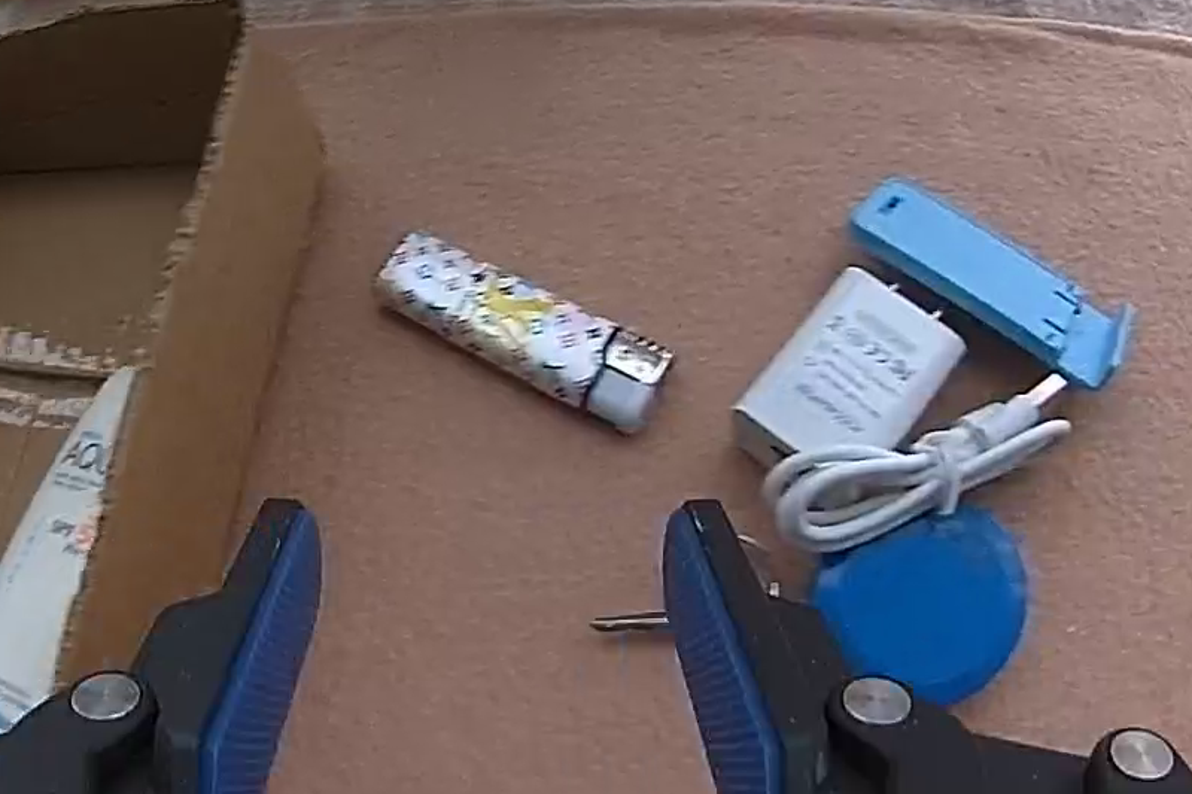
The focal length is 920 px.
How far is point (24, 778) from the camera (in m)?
0.062
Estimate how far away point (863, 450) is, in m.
0.180
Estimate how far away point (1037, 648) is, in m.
0.171
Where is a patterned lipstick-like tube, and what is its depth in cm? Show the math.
Pixel: (538, 335)
Edge pixels: (502, 369), (540, 288)
Size in pixels = √((540 − 502)² + (369 − 288)²) = 89 px
True size ≈ 2.3 cm
Depth = focal length × true size ÷ size in pixels = 920 × 2.3 ÷ 89 = 23.8 cm
